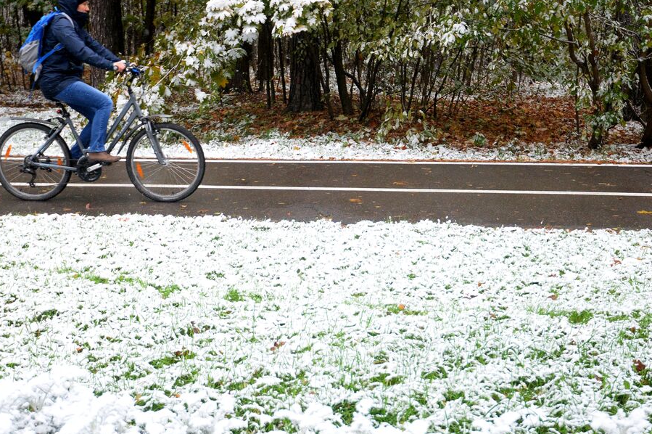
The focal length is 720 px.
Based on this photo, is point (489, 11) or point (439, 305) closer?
point (439, 305)

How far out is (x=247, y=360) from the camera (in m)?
3.95

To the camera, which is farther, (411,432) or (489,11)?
(489,11)

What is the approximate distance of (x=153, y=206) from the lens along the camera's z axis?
8.21 metres

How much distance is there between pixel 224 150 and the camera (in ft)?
42.4

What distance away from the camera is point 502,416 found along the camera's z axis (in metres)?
3.32

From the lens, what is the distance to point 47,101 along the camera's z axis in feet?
68.3

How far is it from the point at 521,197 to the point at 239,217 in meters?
3.60

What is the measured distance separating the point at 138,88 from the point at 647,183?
852cm

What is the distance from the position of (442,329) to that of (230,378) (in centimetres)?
137

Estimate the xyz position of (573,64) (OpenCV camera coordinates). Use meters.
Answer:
(4.73, -2.91, 14.02)

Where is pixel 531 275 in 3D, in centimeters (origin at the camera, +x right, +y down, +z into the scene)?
(159, 45, 556)

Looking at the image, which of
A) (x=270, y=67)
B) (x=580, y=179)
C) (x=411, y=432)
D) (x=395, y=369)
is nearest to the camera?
(x=411, y=432)

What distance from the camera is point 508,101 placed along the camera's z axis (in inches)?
647

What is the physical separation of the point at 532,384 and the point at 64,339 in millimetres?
2684

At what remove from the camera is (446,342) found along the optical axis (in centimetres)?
419

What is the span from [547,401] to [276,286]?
7.54 feet

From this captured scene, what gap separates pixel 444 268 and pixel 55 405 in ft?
10.8

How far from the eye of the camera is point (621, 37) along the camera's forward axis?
12757mm

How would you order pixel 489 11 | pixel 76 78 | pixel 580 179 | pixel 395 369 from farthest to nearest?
1. pixel 489 11
2. pixel 580 179
3. pixel 76 78
4. pixel 395 369

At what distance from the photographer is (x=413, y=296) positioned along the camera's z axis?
16.6 ft

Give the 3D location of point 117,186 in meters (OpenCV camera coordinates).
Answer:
(-2.73, -0.39, 9.37)

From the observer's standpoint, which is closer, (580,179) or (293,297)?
(293,297)
